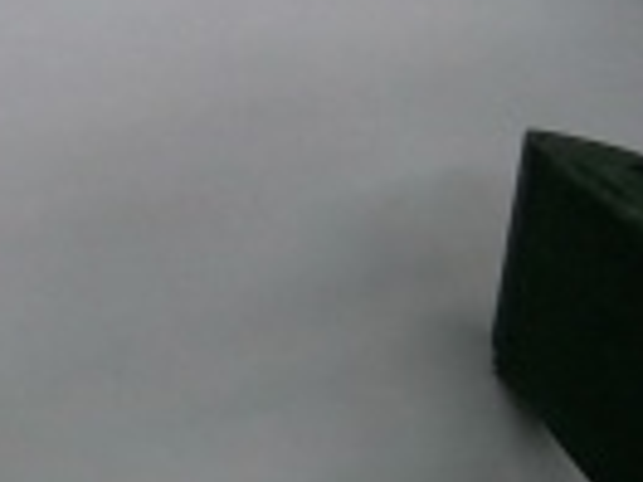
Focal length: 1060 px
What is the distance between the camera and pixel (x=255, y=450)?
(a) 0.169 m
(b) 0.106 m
(b) 0.106 m
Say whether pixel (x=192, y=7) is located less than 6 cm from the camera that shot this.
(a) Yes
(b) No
(b) No
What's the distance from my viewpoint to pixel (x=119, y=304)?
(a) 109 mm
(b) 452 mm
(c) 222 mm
(a) 109 mm
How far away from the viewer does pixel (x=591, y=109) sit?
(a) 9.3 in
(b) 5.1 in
(b) 5.1 in
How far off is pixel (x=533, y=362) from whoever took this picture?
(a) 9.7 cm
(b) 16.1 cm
(a) 9.7 cm
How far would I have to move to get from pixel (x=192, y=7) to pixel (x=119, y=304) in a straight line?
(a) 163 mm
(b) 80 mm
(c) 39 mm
(c) 39 mm
